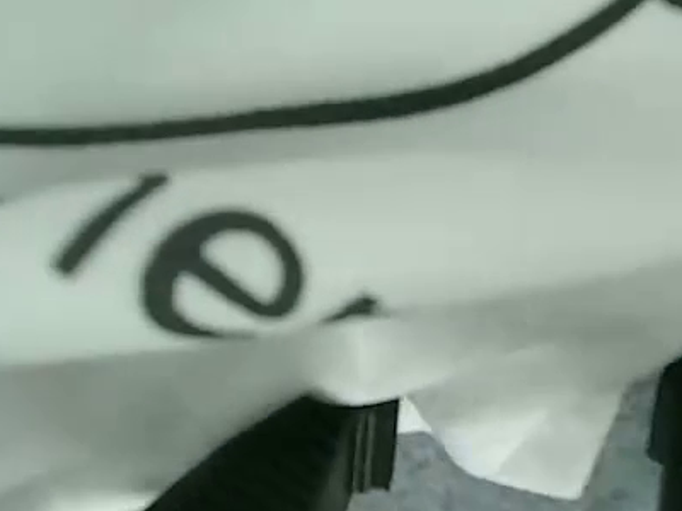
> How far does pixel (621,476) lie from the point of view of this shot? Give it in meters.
0.14 meters.
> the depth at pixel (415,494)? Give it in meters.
0.13 meters.
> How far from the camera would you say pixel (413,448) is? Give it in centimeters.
12 centimeters.
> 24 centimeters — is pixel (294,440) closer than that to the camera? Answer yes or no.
Yes.
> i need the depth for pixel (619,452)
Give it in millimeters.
131 millimeters.
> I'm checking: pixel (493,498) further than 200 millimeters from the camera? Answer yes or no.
No.
